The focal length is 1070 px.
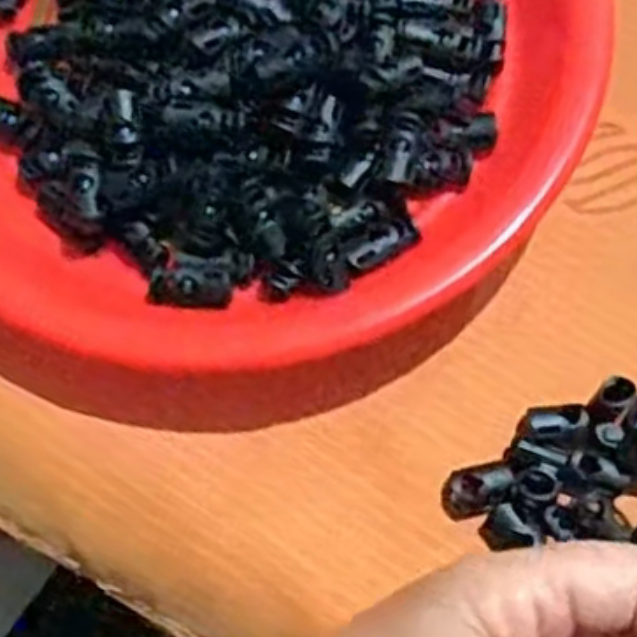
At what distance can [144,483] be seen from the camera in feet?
1.167

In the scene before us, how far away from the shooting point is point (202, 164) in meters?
0.358

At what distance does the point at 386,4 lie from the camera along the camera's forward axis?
0.390m

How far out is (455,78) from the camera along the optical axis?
375mm

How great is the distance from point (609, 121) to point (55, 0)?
0.213 m

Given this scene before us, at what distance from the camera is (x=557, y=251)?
1.264 feet

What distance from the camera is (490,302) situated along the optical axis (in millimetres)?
379

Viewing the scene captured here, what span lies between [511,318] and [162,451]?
0.130 metres

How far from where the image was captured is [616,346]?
1.230 ft

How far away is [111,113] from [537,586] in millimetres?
214

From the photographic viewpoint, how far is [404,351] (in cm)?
37.1

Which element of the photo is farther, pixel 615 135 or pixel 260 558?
pixel 615 135

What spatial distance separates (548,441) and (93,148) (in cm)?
18.3

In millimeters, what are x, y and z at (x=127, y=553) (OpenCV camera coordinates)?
(-64, 79, 357)

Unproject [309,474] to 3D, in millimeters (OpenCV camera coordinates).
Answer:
(-3, 52, 354)

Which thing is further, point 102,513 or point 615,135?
point 615,135

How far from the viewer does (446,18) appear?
386mm

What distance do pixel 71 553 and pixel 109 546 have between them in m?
0.018

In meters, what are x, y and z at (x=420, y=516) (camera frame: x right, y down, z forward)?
(0.034, 0.066, 0.353)

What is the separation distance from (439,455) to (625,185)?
0.124 meters
